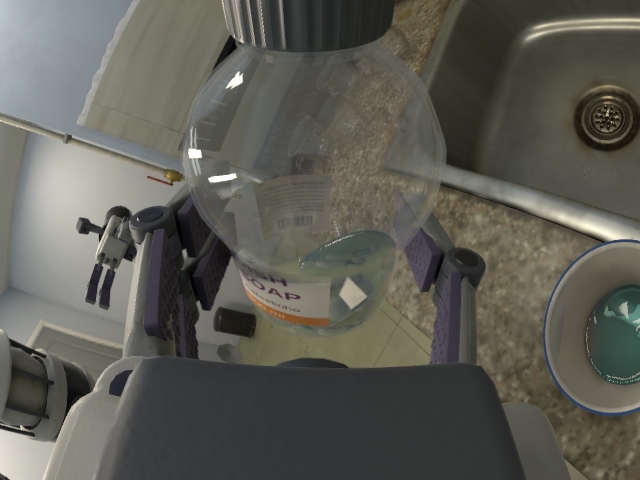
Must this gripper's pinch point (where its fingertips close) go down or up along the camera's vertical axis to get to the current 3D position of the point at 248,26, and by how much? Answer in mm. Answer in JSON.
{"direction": "up", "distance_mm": 27}

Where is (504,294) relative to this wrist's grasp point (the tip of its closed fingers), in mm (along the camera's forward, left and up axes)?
(106, -161, -55)

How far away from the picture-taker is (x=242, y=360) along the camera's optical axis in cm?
300.1

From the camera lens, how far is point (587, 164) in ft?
0.967

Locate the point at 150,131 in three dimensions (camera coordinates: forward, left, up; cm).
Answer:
(83.1, 51.6, 33.0)

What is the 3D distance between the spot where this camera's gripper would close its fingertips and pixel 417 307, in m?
0.232

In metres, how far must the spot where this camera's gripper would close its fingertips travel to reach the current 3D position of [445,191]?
0.251

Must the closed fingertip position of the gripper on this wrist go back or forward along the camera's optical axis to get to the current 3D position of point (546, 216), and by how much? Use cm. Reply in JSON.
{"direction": "forward", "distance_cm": 8.6}

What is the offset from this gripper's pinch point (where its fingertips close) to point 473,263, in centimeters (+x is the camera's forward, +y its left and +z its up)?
(-3.8, -5.2, -1.5)

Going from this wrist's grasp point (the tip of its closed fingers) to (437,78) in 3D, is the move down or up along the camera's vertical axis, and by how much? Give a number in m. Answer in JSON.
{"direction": "up", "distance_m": 0.230}

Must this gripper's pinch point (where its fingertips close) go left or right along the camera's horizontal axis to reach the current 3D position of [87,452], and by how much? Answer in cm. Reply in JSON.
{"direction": "left", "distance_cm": 3.0}

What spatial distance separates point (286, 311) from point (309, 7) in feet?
0.424

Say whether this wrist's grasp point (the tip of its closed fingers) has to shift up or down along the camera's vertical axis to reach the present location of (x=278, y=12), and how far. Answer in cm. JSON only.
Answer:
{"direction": "up", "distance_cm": 2.6}

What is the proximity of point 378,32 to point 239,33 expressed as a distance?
2.4 centimetres

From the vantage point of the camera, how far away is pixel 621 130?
0.255 metres

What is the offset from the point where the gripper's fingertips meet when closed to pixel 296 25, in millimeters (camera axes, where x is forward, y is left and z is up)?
(-93, 1, 25)

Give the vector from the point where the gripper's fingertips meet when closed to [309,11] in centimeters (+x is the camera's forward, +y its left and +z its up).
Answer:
(-9.5, -0.1, 2.6)

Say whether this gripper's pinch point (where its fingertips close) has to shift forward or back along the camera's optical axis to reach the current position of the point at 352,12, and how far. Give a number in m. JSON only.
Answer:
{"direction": "back", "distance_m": 0.093}

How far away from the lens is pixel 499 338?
22.9cm
